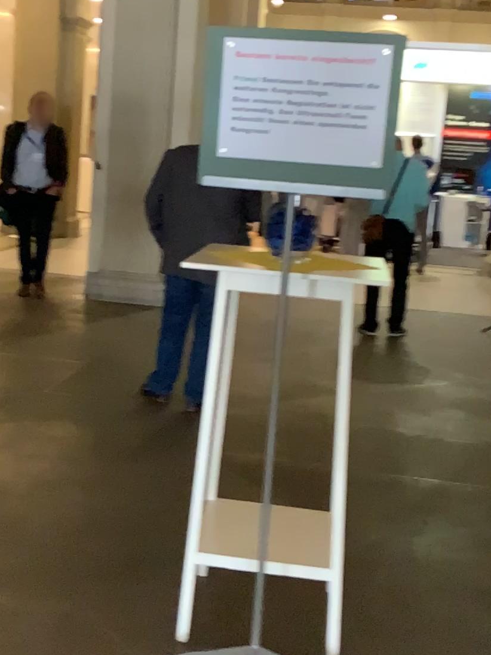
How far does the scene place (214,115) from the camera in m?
2.40

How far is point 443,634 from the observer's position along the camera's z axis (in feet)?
10.2

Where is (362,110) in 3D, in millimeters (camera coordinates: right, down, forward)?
(291, -540, 2346)

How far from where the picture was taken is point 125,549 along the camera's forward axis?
3.56 m

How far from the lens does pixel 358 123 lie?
7.73ft

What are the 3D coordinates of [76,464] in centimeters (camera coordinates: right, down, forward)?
(-78, 63, 440)

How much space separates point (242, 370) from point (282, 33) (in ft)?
2.88

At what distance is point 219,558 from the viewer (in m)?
2.87

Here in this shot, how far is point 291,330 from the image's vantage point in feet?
8.24

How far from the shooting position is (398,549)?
3.76 m

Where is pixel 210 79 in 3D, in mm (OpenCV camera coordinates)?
(-89, -632, 2389)

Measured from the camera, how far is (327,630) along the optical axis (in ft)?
9.36

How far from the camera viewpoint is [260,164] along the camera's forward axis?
7.87ft
